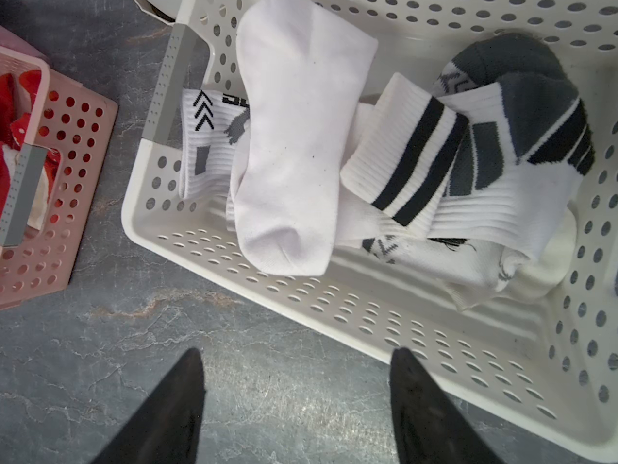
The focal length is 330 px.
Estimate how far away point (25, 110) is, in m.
0.38
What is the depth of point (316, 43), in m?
0.21
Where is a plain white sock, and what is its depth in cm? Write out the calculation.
Pixel: (306, 55)
Opposite edges: (257, 266), (314, 4)
Apparent size = √((314 - 257)² + (266 - 4)²) = 268 px
True size ≈ 16.0 cm
Depth = focal length × true size / apparent size = 330 × 16.0 / 268 = 19.7 cm
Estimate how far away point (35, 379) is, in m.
0.34
